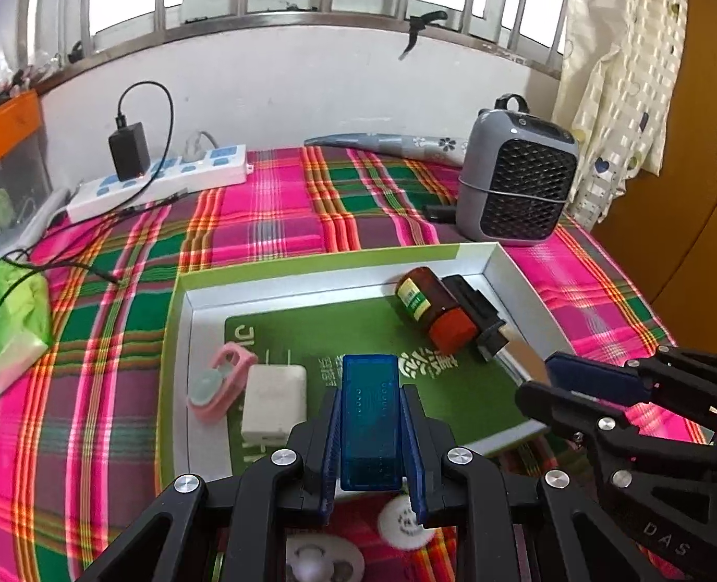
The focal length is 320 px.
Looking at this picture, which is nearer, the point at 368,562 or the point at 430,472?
the point at 430,472

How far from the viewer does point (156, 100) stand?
1.266 ft

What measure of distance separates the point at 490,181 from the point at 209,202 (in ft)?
0.921

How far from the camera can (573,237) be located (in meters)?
0.344

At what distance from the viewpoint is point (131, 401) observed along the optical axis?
0.156 meters

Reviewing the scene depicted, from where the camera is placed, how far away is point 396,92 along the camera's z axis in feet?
1.708

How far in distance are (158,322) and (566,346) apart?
0.280 metres

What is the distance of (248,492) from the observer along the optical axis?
60mm

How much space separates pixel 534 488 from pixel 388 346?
14.3 centimetres

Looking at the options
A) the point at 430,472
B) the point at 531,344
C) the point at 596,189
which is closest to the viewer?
the point at 430,472

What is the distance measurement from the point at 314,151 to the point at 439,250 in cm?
28.9

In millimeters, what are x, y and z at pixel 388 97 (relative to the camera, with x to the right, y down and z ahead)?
(54, -365, 526)

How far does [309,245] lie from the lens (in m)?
0.268

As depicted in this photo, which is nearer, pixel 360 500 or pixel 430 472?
pixel 430 472

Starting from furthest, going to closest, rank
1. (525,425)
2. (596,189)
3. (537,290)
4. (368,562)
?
1. (596,189)
2. (537,290)
3. (525,425)
4. (368,562)

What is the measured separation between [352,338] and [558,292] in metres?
0.199

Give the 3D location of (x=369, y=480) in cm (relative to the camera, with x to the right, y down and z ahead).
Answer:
(0.4, 6.4, 9.5)

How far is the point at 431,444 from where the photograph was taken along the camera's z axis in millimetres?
81

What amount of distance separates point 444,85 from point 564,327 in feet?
1.760

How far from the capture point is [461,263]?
9.67 inches

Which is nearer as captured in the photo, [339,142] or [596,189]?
[339,142]

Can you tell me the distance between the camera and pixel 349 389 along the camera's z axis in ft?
0.367

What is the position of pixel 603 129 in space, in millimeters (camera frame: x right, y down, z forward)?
(489, -340, 448)
